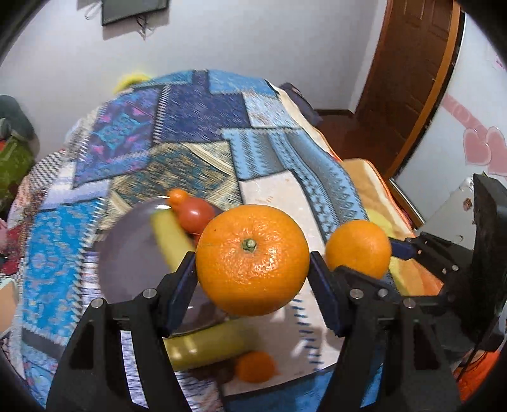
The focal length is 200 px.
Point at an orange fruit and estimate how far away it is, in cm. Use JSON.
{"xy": [252, 254], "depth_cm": 9.1}
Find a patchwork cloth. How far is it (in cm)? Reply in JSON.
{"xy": [217, 135], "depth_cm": 37.3}
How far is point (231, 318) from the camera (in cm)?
17.6
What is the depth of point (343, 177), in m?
0.292
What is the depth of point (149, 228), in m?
0.231
